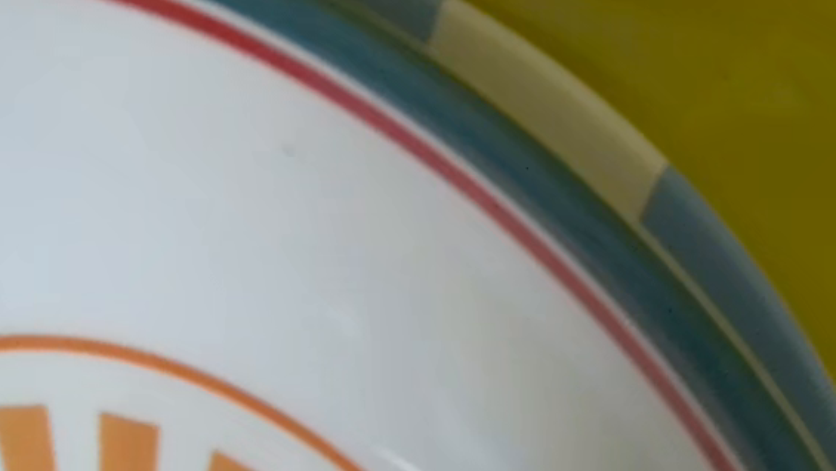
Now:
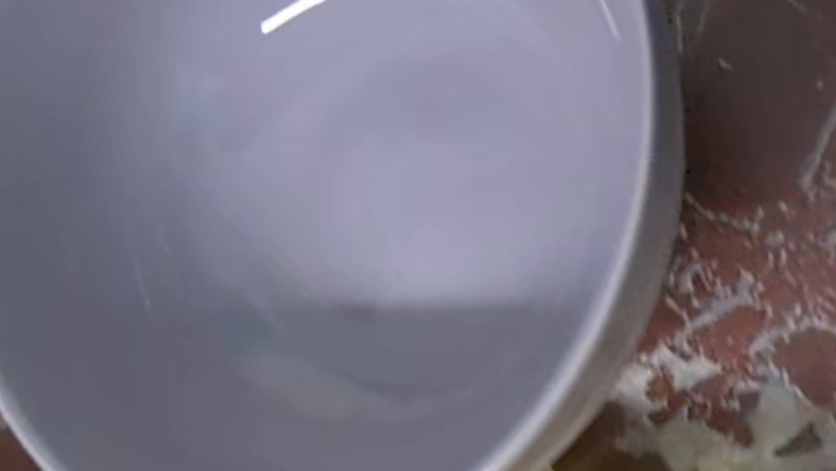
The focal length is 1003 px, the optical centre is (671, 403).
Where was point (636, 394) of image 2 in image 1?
out of view
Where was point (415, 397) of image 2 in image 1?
out of view
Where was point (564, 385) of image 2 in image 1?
out of view
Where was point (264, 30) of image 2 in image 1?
out of view
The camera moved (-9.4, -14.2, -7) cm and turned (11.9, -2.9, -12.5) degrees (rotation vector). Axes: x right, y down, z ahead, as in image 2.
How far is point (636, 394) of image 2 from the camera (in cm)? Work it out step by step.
Same point in image 1: out of view, so can't triangulate
Estimated depth ≈ 23.9 cm
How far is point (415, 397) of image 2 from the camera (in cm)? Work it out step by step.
Same point in image 1: out of view, so can't triangulate
Estimated depth ≈ 25.1 cm
